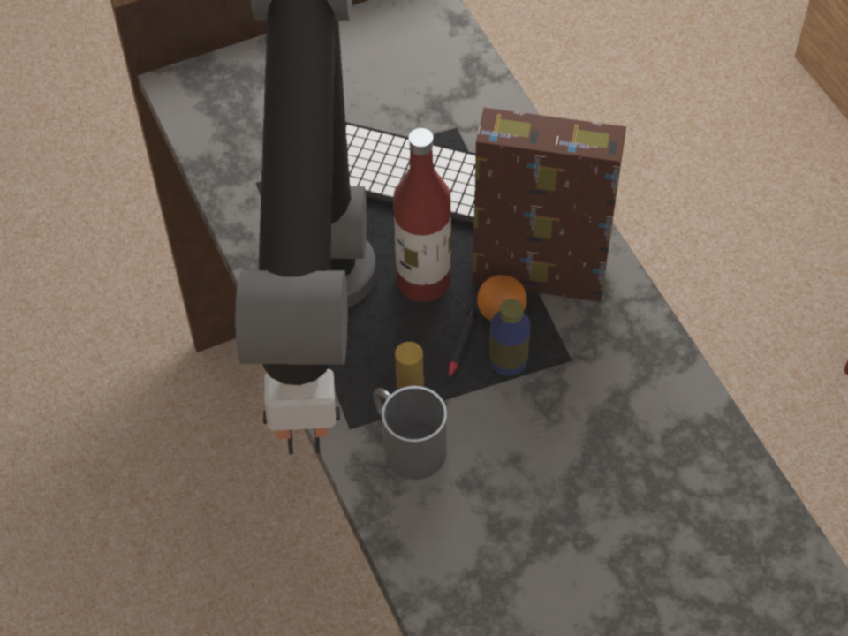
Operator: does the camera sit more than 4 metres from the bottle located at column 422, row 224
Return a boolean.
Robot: False
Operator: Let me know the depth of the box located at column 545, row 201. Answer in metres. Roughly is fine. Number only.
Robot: 2.0
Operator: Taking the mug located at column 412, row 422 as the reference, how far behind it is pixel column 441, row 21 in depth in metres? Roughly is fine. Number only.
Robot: 0.4
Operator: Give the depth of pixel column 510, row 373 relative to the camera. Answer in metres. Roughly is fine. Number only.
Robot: 2.1
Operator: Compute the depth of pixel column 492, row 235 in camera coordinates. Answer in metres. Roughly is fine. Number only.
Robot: 2.1
